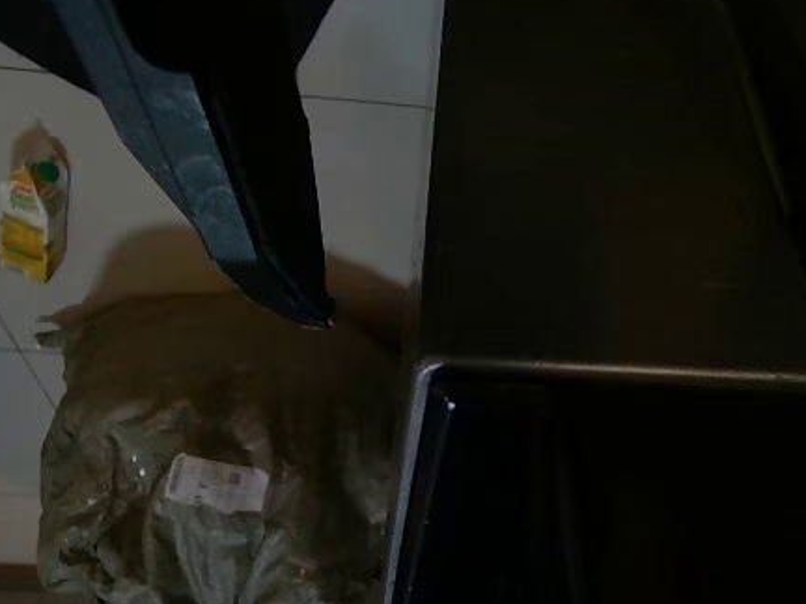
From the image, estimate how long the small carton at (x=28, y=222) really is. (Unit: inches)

About 8.2 in

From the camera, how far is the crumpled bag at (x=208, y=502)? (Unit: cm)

About 95.1 cm

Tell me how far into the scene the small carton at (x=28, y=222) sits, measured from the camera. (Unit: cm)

About 96.5 cm

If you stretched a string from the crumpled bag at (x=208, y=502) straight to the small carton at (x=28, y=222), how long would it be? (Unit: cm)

About 43.7 cm

